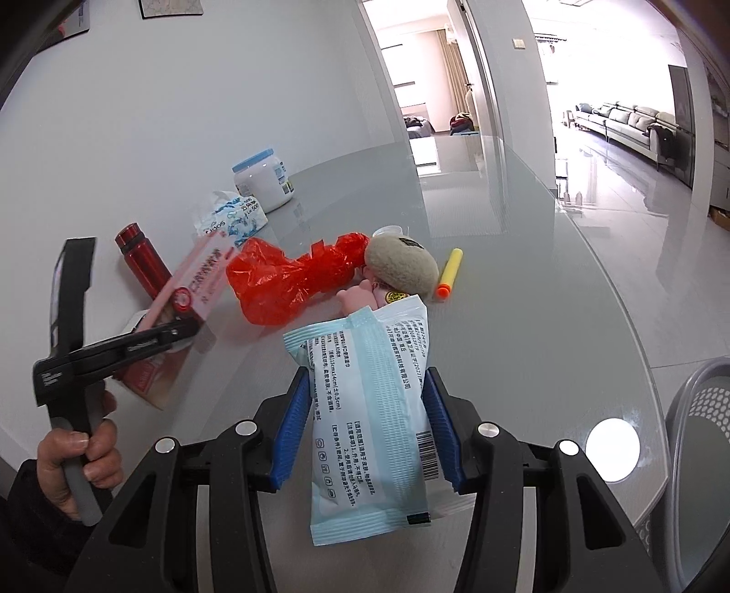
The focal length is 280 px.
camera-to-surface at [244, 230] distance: 55 cm
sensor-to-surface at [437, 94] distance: 413 cm
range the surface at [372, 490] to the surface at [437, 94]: 607 cm
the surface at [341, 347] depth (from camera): 12 cm
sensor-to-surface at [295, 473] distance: 17 cm
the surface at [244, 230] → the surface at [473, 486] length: 61 cm
